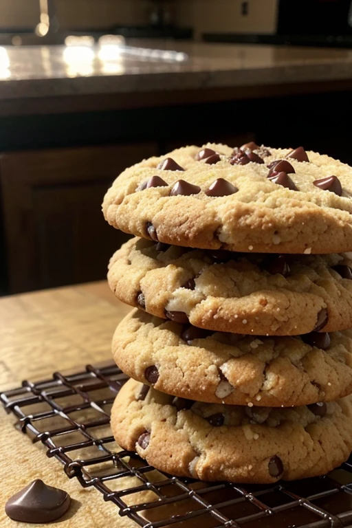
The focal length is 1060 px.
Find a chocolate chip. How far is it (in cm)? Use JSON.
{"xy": [38, 503], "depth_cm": 29.0}
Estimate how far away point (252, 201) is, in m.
0.292
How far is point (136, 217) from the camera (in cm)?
30.0
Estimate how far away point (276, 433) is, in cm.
30.5
